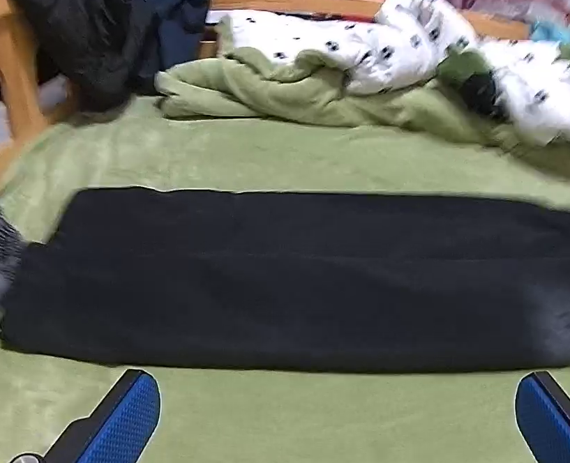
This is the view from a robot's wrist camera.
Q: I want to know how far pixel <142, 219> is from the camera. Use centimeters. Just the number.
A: 56.7
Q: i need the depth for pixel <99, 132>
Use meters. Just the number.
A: 0.836
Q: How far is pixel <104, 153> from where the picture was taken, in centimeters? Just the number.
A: 75.8
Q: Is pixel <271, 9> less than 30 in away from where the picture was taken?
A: No
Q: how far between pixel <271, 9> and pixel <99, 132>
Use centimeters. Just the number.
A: 55.3
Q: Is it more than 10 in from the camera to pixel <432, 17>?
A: Yes
